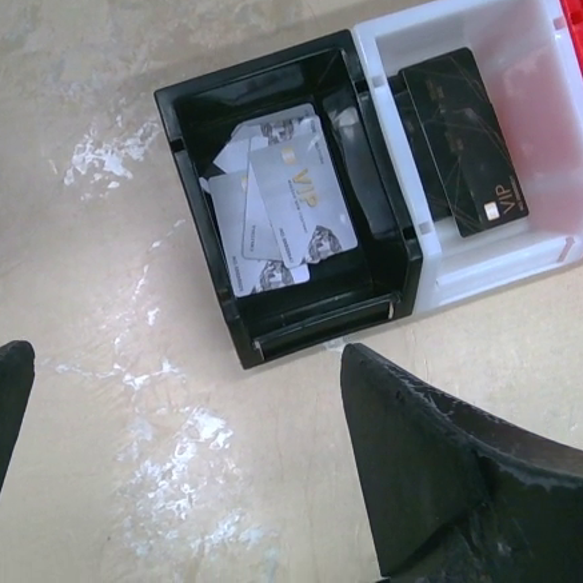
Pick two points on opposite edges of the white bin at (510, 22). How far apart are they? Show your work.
Actual size ≈ 18.4 cm
Opposite edges: (438, 0), (524, 276)
Size in pixels = √((524 − 438)² + (276 − 0)²) = 289 px
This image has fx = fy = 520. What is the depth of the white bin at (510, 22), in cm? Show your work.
Distance = focal length × actual size / size in pixels = 520 × 18.4 / 289 = 33.1 cm
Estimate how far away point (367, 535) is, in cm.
38.0
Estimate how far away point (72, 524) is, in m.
0.38
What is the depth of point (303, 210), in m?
0.36
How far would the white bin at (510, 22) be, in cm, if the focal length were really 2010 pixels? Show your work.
Distance = focal length × actual size / size in pixels = 2010 × 18.4 / 289 = 128.0 cm
